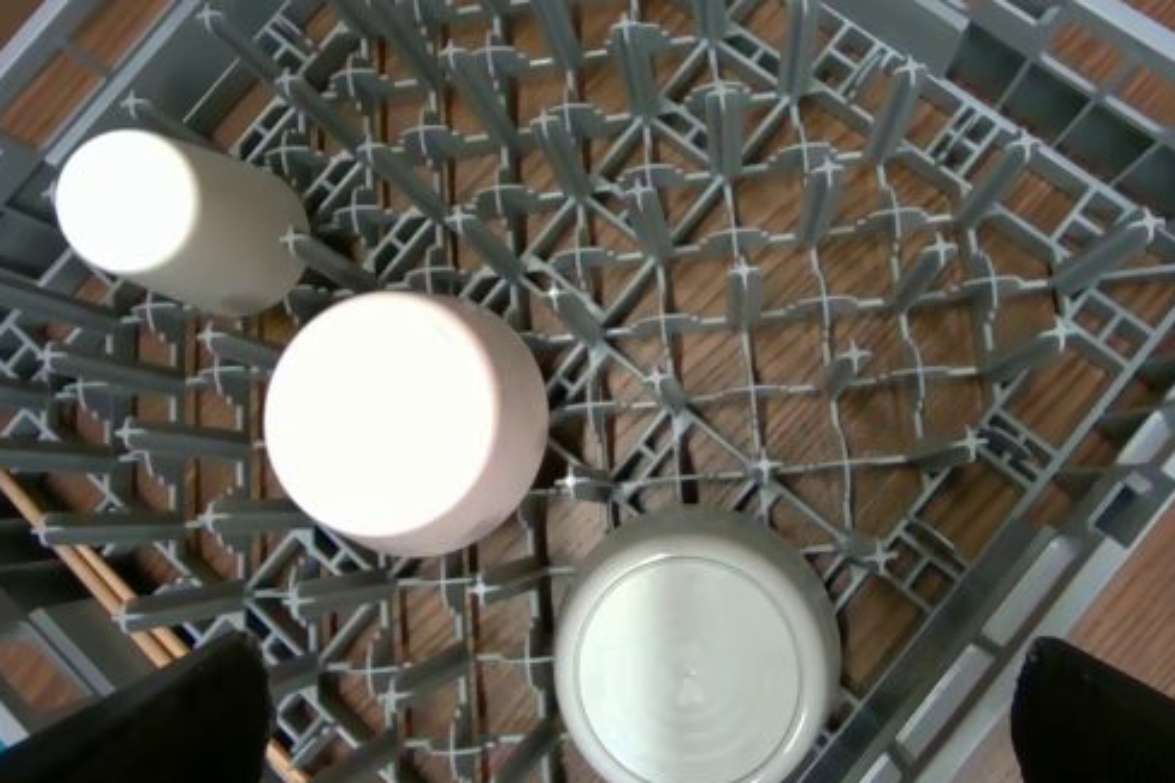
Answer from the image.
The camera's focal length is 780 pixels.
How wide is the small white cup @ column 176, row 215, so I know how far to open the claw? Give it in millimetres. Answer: Roughly 62 mm.
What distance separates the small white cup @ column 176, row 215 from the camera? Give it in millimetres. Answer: Roughly 303 mm.
